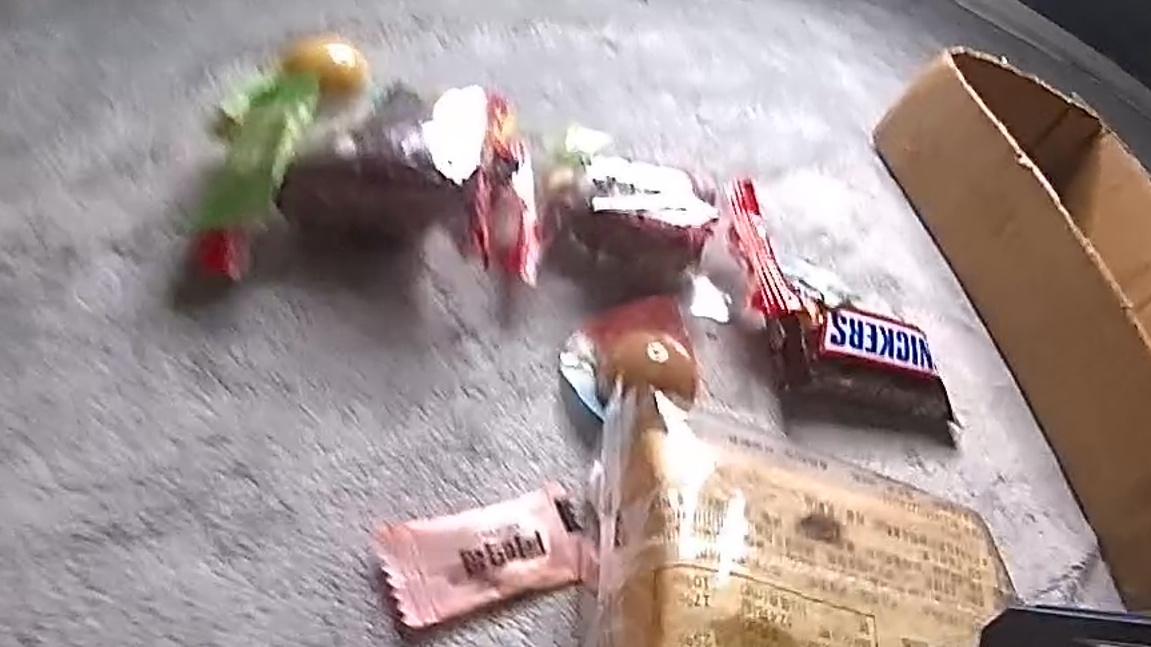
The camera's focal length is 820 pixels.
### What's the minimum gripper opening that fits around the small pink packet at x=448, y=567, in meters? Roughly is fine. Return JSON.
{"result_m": 0.02}

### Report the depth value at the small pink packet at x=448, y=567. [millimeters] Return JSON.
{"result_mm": 172}

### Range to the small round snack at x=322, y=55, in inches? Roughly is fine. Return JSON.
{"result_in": 8}

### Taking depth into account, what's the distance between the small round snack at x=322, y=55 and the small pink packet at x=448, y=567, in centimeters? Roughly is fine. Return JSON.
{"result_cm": 16}

